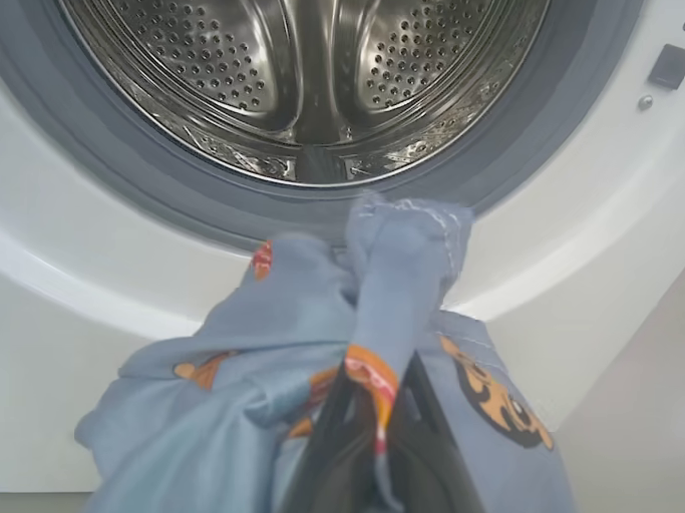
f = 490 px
What is the distance between the camera and the spot at (159, 4)?
(A) 99 cm
(B) 56 cm
B
Is the spot at (305, 210) nearer the camera than the spot at (556, 57), or is it the reverse?
(A) the spot at (305, 210)
(B) the spot at (556, 57)
B
Determine the distance from the spot at (159, 4) to the spot at (679, 405).
(A) 170 cm
(B) 607 cm
(C) 90 cm
(D) 321 cm
C
I need to know which is nearer the camera, the spot at (507, 244) or the spot at (40, 63).
(A) the spot at (40, 63)
(B) the spot at (507, 244)
A
Looking at this photo, what's the depth of the spot at (636, 231)?
(A) 149 cm
(B) 90 cm
(C) 54 cm
(D) 32 cm
D
